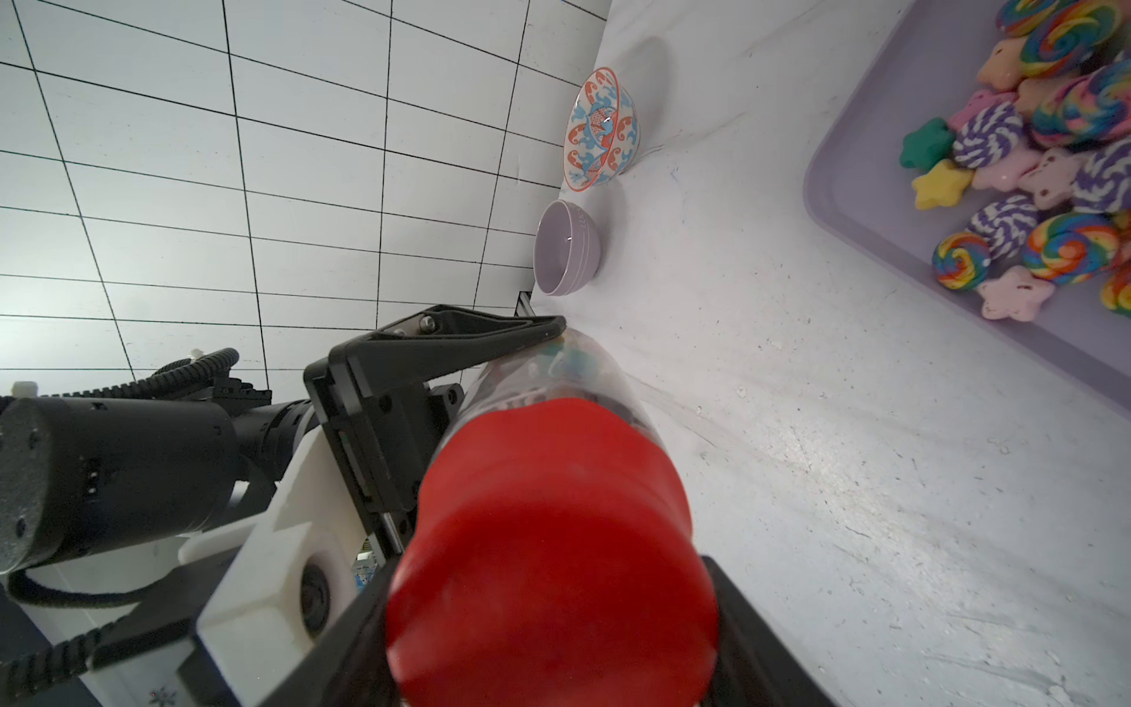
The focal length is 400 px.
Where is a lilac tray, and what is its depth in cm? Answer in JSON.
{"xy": [916, 84], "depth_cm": 22.6}
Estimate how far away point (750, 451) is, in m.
0.32
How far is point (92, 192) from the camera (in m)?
0.47
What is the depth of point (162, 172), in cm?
48.8
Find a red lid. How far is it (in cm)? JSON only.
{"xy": [551, 597], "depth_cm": 6.7}
